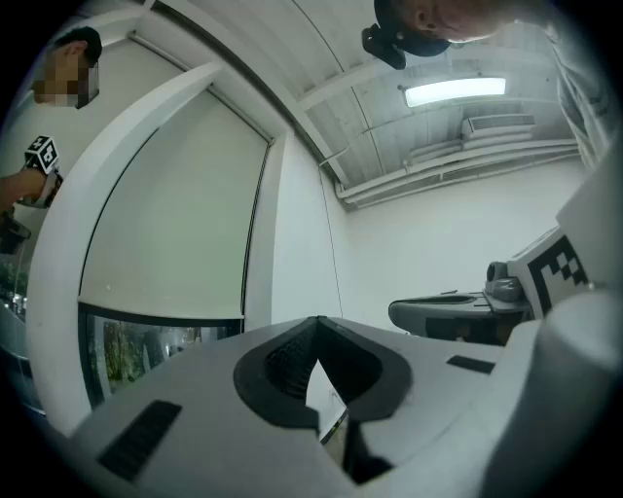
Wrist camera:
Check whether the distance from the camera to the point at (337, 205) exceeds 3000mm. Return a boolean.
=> false
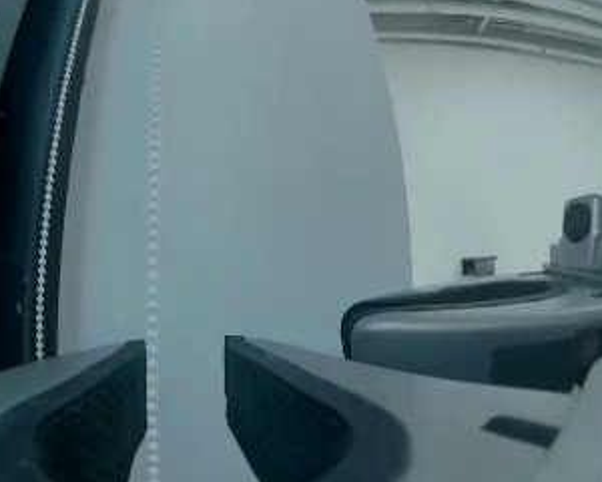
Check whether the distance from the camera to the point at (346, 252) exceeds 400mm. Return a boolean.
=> false
